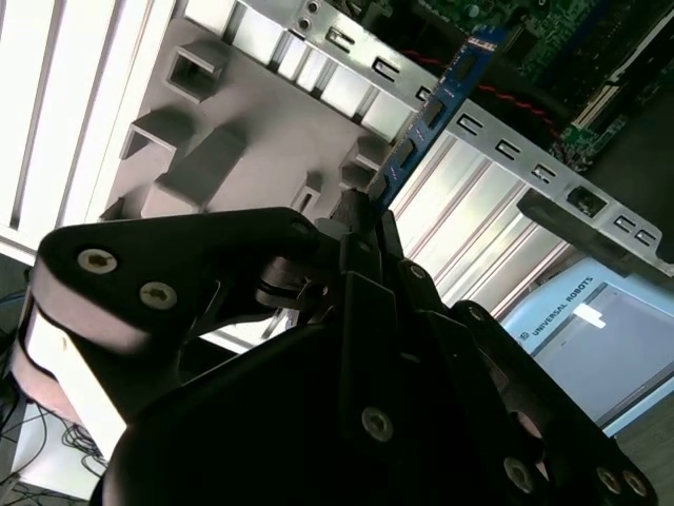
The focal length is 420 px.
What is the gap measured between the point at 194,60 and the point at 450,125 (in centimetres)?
19.9

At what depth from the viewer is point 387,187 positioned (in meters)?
0.152

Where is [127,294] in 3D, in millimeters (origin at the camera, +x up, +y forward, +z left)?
(-8, 72, 36)

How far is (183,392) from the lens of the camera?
6.4 cm

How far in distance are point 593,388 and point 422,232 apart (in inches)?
11.40

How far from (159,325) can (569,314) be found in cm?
42.7

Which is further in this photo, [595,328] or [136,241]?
[595,328]

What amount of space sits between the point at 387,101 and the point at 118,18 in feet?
0.706

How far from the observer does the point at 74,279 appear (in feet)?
0.227

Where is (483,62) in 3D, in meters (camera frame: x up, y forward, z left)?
(0.058, 0.129, -0.046)

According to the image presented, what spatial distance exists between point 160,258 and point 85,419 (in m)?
0.031

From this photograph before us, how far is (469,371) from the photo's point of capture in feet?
0.282

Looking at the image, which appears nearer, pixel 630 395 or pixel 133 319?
pixel 133 319

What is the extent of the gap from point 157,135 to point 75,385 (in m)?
0.285

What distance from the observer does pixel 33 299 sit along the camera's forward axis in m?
0.074

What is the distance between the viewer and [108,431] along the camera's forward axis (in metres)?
0.067

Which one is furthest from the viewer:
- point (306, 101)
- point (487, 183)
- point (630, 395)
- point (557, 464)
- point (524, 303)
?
point (630, 395)

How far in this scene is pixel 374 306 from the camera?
0.093 meters

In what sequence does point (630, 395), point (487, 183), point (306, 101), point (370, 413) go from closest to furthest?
point (370, 413) < point (306, 101) < point (487, 183) < point (630, 395)

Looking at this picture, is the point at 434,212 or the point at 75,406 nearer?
the point at 75,406

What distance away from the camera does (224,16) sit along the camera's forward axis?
31.1 cm

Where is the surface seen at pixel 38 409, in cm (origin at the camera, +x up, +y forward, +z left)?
(-63.8, 164.6, 118.7)

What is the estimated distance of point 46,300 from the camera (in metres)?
0.071
